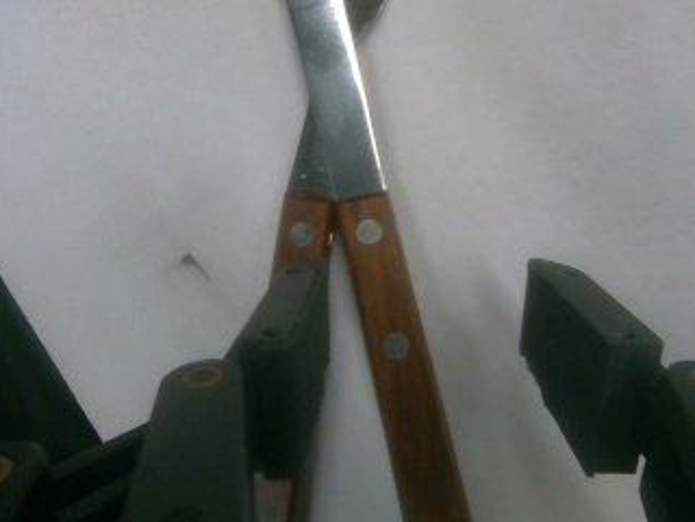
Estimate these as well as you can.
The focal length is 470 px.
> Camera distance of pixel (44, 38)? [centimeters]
It's roughly 13.9 centimeters from the lens.
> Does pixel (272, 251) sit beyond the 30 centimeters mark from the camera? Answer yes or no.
no
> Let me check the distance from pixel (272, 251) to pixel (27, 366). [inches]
Straight line: 2.9 inches.
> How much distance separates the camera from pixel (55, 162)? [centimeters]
About 13.6 centimeters from the camera.
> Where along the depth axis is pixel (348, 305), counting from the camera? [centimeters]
Maybe 12.4 centimeters.
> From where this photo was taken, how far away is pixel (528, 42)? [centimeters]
It's roughly 12.3 centimeters from the lens.
